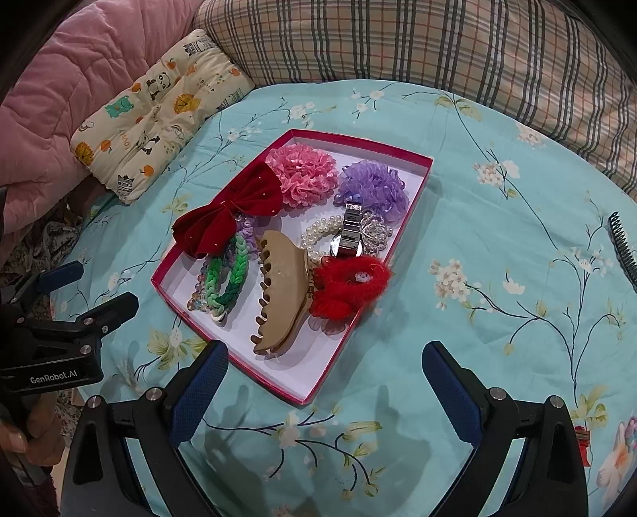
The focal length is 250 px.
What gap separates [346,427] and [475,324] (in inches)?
5.47

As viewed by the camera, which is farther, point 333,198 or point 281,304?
point 333,198

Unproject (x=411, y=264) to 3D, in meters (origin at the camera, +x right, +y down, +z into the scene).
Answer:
(0.083, -0.008, 0.219)

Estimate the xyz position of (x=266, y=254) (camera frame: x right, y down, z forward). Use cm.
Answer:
(-5.2, -1.7, 22.2)

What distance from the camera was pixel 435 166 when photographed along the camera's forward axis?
0.272m

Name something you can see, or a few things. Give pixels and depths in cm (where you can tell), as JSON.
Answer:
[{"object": "pink scrunchie", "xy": [303, 175], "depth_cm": 26.0}, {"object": "red fuzzy tie", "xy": [350, 286]}, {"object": "red velvet bow", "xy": [227, 217], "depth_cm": 23.0}, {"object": "plaid pillow", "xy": [438, 44]}, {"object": "pearl bracelet", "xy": [319, 231]}, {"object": "silver watch", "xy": [350, 235], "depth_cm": 19.3}]

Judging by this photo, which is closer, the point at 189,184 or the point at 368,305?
the point at 368,305

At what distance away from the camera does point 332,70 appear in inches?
14.64

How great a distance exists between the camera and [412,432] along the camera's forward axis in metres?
0.146

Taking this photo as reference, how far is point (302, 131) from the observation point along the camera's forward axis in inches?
12.50

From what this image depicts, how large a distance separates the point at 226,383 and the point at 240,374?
1.5 centimetres

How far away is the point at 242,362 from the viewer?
17.6 cm

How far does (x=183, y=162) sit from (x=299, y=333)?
426mm

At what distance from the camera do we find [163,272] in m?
0.237

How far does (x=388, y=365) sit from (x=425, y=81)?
0.457m

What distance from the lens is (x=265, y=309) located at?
7.47 inches

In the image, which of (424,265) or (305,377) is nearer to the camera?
(305,377)

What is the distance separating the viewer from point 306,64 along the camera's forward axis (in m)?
0.374
